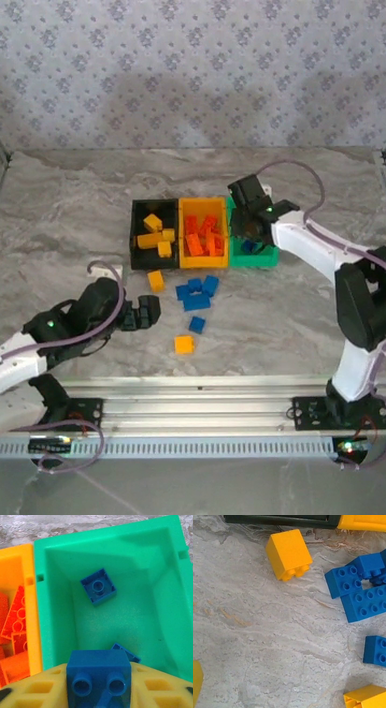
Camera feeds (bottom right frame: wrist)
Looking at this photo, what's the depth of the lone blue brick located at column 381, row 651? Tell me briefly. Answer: The lone blue brick located at column 381, row 651 sits about 219 mm away.
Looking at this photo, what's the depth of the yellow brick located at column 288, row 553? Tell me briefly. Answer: The yellow brick located at column 288, row 553 sits about 193 mm away.
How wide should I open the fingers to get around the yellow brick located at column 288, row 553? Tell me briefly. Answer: Something like 43 mm.
